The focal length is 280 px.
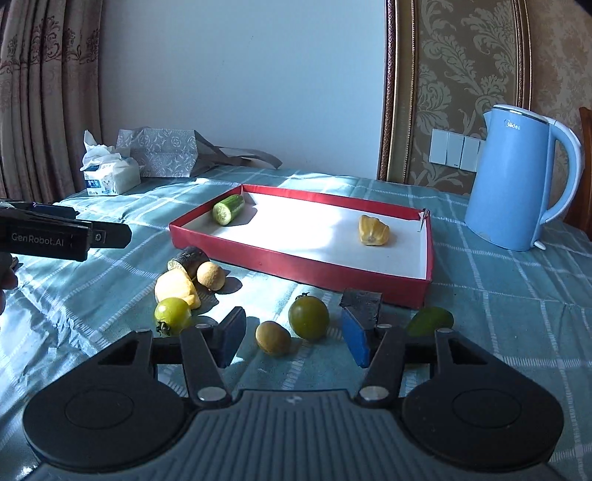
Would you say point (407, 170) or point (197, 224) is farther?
point (407, 170)

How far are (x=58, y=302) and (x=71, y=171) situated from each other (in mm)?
1050

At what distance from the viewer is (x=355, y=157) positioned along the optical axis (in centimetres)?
72.6

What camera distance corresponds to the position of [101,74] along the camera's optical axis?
0.888 meters

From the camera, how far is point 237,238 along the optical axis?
0.372 m

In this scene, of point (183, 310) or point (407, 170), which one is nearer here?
point (183, 310)

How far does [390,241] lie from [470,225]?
0.191 meters

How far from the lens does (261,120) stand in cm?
79.1

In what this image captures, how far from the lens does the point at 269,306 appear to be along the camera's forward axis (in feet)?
0.858

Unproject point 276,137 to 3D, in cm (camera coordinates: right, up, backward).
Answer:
(-5.2, 33.2, -80.0)

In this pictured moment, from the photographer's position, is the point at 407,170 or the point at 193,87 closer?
the point at 407,170

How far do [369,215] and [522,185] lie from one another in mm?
268

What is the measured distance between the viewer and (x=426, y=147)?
0.617 meters

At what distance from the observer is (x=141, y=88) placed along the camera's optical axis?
0.878 metres

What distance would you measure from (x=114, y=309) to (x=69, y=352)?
0.071 m

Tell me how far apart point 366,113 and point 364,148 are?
9.9cm

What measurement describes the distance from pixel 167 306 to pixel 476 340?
0.282 meters

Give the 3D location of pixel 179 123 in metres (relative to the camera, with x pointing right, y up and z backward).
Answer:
(-0.425, 0.459, -0.899)

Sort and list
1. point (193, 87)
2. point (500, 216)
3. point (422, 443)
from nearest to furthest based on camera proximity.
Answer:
point (422, 443) < point (500, 216) < point (193, 87)

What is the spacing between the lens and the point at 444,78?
51.8 cm

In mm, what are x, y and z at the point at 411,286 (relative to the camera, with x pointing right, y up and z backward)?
(108, -36, -237)

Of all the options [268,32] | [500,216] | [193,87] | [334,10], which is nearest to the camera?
[500,216]

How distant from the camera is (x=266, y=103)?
30.00 inches
